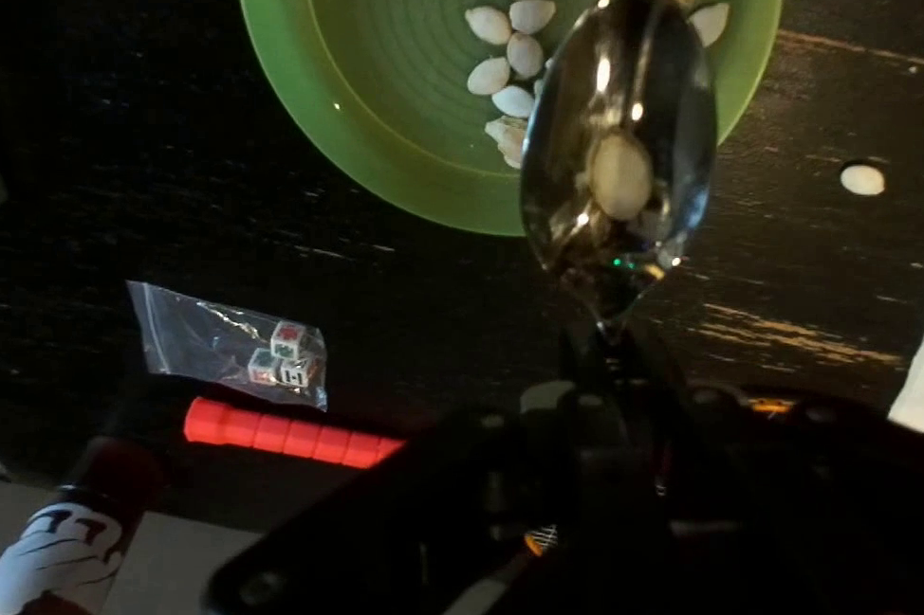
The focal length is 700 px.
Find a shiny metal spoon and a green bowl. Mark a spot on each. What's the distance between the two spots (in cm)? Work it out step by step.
Shiny metal spoon: pixel (622, 125), depth ≈ 13.9 cm
Green bowl: pixel (370, 49), depth ≈ 27.1 cm
Offset across the image ≈ 9.5 cm
Depth offset = 27.1 − 13.9 = 13.2 cm
Total distance = √(offset across the image² + depth offset²) = √(9.5² + 13.2²) = 16.3 cm
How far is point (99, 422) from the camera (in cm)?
50.4
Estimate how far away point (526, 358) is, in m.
0.390
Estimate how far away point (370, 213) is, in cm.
33.7
